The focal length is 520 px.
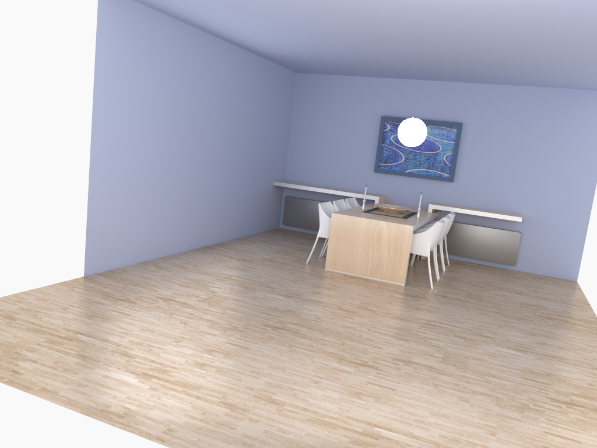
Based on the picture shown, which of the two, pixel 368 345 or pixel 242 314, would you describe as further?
pixel 242 314

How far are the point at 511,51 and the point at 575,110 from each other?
2560 mm

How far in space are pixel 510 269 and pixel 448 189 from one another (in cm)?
152

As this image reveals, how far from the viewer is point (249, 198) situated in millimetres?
7986

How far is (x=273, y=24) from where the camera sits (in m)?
5.41

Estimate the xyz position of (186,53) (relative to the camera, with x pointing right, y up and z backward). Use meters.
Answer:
(-1.29, 1.96, -5.96)

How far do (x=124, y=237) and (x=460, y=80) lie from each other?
5.26 m

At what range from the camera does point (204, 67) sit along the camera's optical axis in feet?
20.8

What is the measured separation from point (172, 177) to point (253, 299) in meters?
2.02

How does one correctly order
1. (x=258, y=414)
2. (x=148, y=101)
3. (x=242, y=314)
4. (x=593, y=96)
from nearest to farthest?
1. (x=258, y=414)
2. (x=242, y=314)
3. (x=148, y=101)
4. (x=593, y=96)

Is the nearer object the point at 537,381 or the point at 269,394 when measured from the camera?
the point at 269,394

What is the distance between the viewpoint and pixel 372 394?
10.7 ft

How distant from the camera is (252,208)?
26.6ft

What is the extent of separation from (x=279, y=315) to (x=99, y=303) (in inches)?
59.9

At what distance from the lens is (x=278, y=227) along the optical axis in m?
9.18

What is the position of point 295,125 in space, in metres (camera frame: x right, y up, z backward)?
(-0.06, 1.71, -8.92)

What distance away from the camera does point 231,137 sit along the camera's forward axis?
719 cm

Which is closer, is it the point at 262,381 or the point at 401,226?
the point at 262,381

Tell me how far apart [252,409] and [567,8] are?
11.7 ft

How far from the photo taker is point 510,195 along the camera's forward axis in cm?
772

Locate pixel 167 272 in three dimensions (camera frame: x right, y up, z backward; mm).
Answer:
(-1400, -514, -5529)

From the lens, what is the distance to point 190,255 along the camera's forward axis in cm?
638

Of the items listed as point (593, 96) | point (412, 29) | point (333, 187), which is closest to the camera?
point (412, 29)
